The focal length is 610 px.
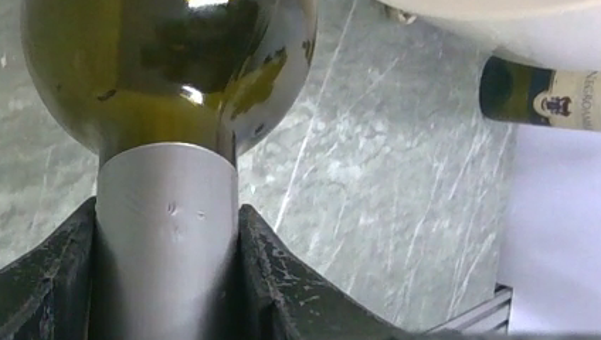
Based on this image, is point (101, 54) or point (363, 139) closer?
point (101, 54)

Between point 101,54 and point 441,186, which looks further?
point 441,186

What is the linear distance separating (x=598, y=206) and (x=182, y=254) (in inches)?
31.63

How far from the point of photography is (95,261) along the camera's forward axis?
0.11 metres

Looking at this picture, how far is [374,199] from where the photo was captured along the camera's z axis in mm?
525

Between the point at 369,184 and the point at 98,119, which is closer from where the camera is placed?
the point at 98,119

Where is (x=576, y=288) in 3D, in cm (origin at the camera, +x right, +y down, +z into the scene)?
(33.7, 14.6, 83.3)

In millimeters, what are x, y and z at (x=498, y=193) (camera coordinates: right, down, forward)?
(232, 26, 783)

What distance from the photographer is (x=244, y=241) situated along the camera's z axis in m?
0.12

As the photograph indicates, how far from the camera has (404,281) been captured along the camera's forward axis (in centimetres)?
60.1

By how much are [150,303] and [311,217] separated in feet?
1.14

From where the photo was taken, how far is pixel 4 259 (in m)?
0.26

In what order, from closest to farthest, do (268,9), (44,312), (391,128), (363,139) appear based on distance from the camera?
(44,312) < (268,9) < (363,139) < (391,128)

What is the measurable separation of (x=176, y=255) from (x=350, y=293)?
0.42 meters

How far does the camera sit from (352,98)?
0.47 metres

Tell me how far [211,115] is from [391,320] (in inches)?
19.85

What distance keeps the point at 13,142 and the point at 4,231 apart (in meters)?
0.04

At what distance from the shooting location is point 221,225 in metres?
0.11

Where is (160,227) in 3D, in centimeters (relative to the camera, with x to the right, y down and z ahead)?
(-2.5, 1.0, 10.7)

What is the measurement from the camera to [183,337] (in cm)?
10.4

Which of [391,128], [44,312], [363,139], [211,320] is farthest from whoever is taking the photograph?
[391,128]

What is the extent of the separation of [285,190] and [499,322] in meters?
0.55

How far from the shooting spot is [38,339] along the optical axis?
0.06m
